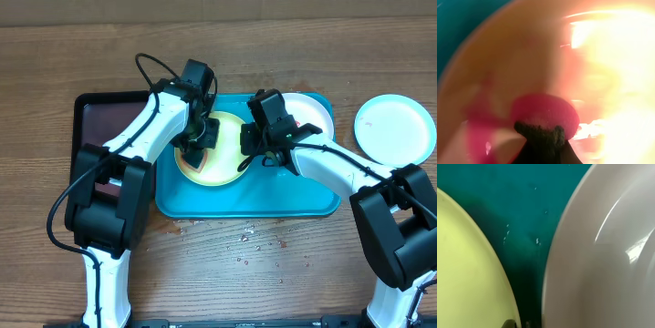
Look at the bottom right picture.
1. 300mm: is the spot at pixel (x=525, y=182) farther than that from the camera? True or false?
False
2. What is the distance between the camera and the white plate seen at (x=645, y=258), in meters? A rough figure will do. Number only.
0.11
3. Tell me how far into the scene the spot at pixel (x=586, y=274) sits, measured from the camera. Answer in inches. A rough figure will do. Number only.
5
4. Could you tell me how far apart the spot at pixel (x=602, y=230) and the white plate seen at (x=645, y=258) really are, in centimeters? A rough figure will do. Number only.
2
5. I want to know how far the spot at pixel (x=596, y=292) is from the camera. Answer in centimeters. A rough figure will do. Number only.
11
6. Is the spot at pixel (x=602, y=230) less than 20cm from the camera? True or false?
True
